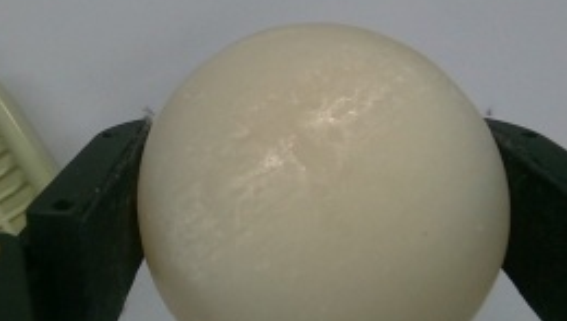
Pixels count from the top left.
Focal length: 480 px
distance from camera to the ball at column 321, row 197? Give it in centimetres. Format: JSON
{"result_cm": 7.2}
